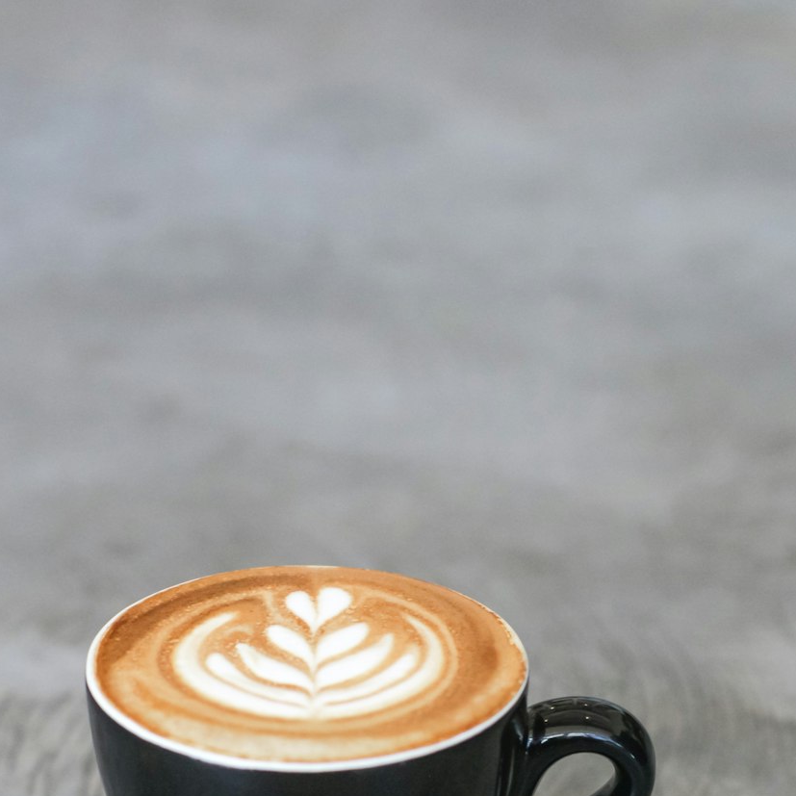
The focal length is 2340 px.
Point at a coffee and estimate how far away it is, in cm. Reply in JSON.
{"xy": [307, 666], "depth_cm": 49.0}
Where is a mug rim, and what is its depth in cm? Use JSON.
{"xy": [276, 761], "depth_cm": 45.8}
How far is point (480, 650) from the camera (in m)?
0.497
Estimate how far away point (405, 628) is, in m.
0.504
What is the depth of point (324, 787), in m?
0.460
